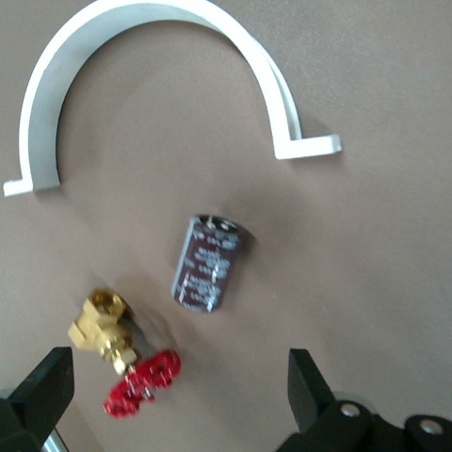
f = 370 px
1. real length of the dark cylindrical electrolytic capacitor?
5.2 centimeters
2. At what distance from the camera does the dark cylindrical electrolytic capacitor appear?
18.7 centimeters
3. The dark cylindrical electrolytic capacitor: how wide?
2.8 centimeters
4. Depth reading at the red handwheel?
20.7 centimeters
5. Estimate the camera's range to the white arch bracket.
21.5 centimeters
